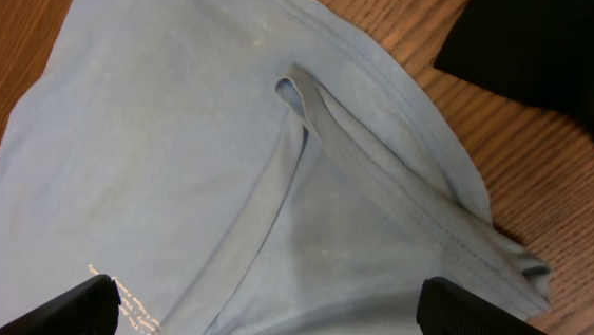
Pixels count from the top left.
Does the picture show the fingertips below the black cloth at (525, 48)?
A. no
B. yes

B

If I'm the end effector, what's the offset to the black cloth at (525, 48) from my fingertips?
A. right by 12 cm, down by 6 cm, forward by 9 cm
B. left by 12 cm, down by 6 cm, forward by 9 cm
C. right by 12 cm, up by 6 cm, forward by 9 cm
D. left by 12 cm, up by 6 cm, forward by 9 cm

C

